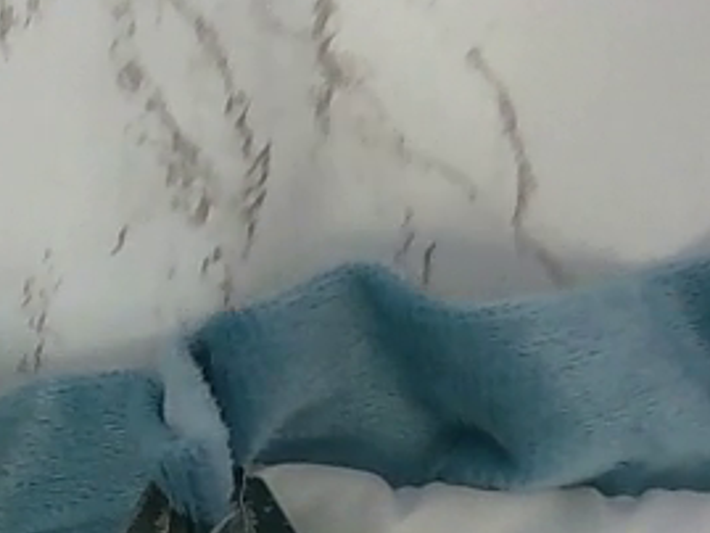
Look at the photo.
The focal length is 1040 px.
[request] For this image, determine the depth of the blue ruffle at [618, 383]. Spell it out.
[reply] Six inches.
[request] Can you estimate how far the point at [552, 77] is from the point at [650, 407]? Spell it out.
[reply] Two inches.
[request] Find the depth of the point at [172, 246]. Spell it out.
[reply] Six inches.
